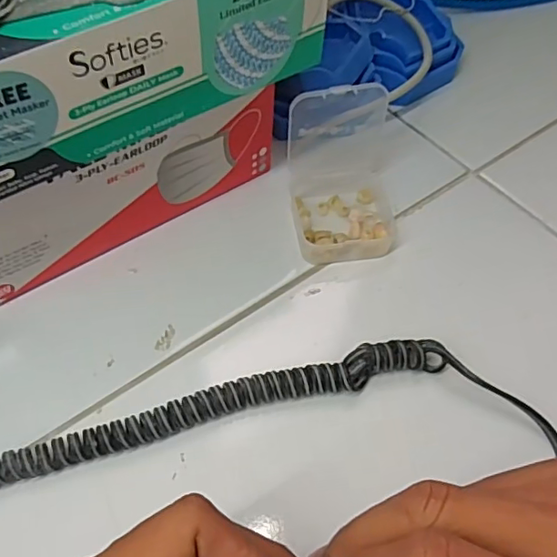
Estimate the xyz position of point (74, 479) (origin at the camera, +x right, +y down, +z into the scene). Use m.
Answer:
(-0.100, 0.098, 0.255)

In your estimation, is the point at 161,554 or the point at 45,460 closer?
the point at 161,554

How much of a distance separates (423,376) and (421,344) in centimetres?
1.8

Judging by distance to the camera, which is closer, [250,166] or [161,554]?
[161,554]

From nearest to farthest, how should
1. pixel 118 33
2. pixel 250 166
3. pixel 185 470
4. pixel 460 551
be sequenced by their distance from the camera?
pixel 460 551 < pixel 118 33 < pixel 185 470 < pixel 250 166

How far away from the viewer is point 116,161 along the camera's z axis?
0.28m

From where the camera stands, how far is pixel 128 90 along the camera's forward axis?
0.23m

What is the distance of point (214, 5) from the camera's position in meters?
0.23

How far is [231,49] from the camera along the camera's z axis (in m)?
0.25

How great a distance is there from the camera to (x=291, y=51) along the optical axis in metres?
0.27

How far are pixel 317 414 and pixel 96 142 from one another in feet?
0.55

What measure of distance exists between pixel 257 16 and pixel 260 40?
12 mm

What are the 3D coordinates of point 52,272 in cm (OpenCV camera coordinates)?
(-13.2, -0.4, 30.5)

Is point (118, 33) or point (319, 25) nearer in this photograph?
point (118, 33)

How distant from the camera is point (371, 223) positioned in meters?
0.34

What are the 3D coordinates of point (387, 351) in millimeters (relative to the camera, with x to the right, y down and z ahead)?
(54, 37, 283)

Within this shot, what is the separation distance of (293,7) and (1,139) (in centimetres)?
14.1

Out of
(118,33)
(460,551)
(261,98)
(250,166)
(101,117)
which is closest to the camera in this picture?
(460,551)

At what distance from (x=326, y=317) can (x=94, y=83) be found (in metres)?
0.17

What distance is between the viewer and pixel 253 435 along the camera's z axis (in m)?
0.27

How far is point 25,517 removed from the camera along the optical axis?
0.24 metres

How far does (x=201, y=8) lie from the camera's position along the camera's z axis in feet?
0.73

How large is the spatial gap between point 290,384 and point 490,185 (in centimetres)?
19.0
